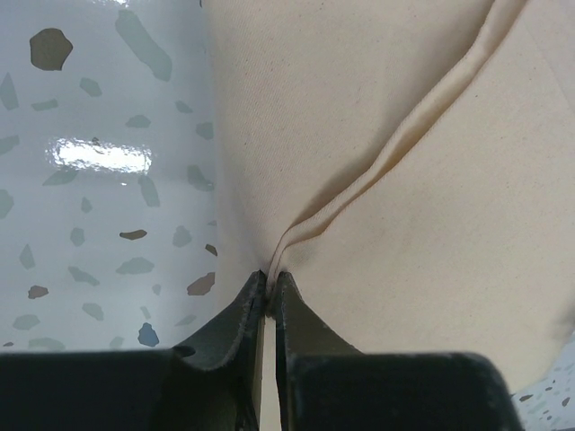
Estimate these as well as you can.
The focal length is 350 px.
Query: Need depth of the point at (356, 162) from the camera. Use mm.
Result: 190 millimetres.
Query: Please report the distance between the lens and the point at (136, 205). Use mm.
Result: 189 millimetres.
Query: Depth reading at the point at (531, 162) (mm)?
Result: 211 millimetres.
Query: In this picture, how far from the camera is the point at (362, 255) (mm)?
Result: 207 millimetres.
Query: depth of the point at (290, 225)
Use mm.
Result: 182 millimetres.
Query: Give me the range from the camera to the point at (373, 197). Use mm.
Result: 197 millimetres.
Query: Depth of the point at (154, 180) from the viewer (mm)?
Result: 186 millimetres.
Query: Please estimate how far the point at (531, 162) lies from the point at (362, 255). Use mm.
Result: 119 millimetres.
